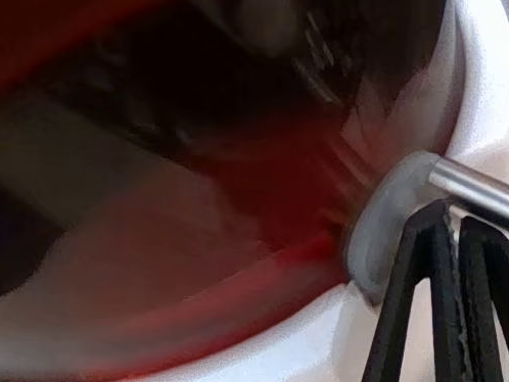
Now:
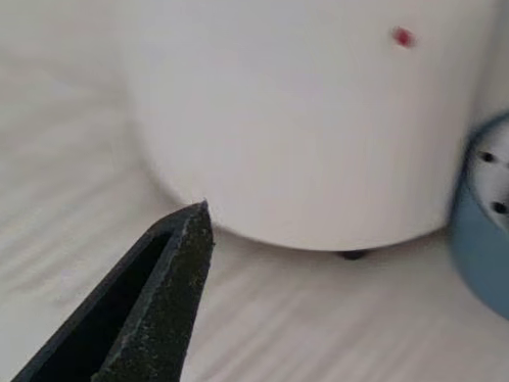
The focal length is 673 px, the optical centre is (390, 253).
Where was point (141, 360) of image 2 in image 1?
on the gripper
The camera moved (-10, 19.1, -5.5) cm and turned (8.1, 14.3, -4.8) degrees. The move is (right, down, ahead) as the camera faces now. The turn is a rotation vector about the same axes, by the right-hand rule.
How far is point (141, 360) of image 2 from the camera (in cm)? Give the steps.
In image 1: it moves with the camera, so can't triangulate
Depth ≈ 9.6 cm
